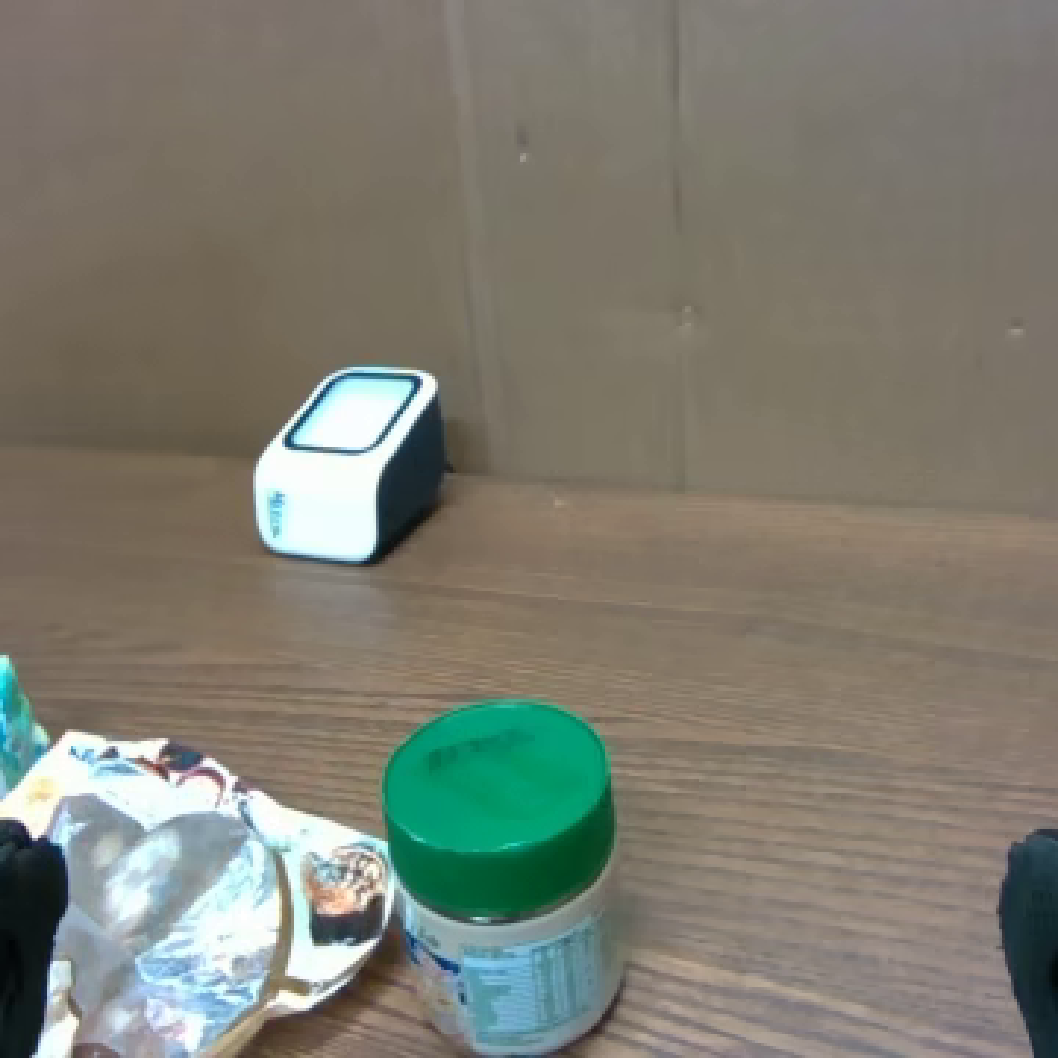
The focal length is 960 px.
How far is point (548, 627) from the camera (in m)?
0.500
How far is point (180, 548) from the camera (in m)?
0.629
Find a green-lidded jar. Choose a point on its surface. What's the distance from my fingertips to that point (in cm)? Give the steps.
Where the fingertips would meet: at (548, 875), depth ≈ 9.5 cm
Green-lidded jar: at (495, 783), depth ≈ 26.9 cm
Forward = object depth − fingertip depth = 26.9 − 9.5 = 17.4 cm
Right of the fingertips ≈ -1.5 cm
Down from the fingertips ≈ 3.8 cm
Distance = √(forward² + right² + down²) = √(17.4² + (-1.5)² + 3.8²) = 17.9 cm
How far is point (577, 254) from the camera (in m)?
0.616
